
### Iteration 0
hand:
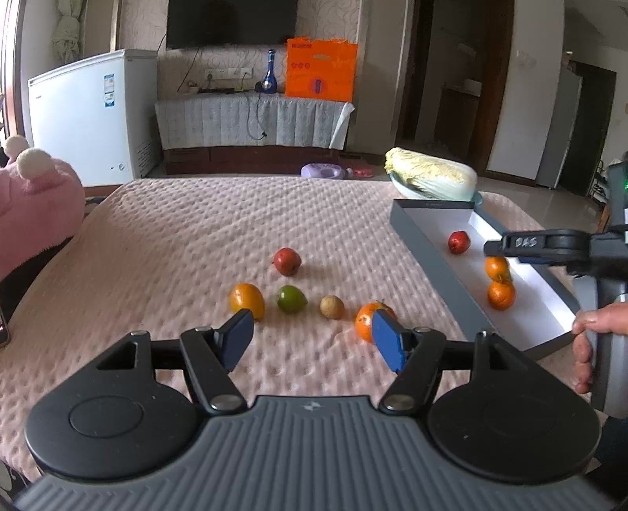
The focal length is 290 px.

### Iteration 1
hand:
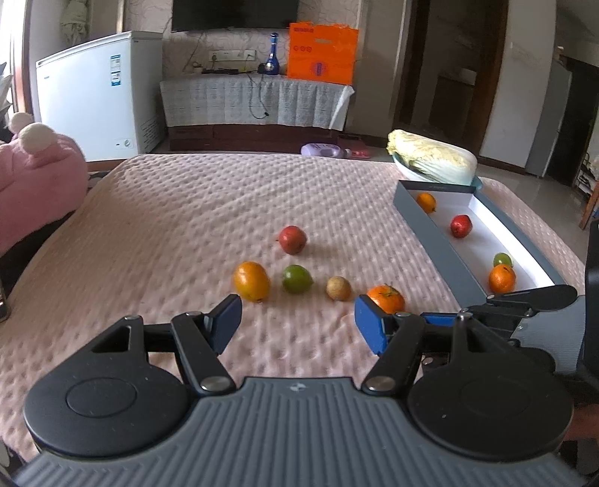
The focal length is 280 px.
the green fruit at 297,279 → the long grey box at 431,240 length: 0.2 meters.
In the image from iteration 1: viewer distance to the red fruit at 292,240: 0.3 meters.
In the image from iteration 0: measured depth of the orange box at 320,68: 1.5 meters.
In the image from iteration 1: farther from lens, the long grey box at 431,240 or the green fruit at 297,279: The long grey box.
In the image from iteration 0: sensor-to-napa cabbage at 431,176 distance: 0.5 meters.
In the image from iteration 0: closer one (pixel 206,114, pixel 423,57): Pixel 206,114.
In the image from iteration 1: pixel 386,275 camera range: 0.3 meters.
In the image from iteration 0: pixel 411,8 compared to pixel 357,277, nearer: Pixel 357,277.
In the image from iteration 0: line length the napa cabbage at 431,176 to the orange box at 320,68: 1.3 meters.
